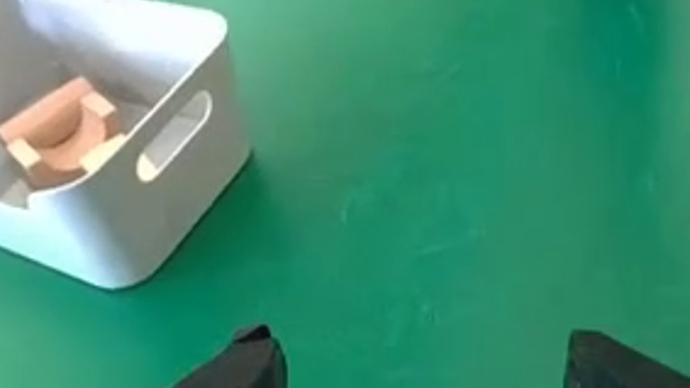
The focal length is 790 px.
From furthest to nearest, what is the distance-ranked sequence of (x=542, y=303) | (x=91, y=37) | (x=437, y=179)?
(x=91, y=37) > (x=437, y=179) > (x=542, y=303)

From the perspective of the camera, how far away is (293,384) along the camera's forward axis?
1.135 ft

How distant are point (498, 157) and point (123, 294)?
0.681ft

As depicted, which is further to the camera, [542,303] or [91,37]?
[91,37]

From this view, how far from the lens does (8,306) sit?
1.353 ft

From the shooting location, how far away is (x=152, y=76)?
470mm

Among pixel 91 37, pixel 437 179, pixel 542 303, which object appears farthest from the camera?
pixel 91 37

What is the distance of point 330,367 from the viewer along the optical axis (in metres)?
0.35

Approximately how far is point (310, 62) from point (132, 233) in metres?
0.18

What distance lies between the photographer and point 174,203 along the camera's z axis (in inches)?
15.85

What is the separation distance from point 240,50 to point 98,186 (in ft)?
0.69

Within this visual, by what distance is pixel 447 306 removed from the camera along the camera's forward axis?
0.36 meters

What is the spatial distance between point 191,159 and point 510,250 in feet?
0.54

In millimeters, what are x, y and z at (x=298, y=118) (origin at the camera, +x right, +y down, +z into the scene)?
(-28, -45, 475)

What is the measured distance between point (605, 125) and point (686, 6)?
117 mm

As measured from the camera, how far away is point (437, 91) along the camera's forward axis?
1.530ft

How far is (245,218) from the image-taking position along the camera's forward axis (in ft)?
1.39

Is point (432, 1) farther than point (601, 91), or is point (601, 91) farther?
point (432, 1)

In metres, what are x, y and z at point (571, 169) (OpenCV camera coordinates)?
(0.116, -0.012, 0.404)

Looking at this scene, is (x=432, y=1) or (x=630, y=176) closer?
(x=630, y=176)

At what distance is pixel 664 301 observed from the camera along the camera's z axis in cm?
33.9

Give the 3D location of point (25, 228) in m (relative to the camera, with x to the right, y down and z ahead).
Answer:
(-0.157, 0.017, 0.389)

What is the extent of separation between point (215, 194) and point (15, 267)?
0.12m
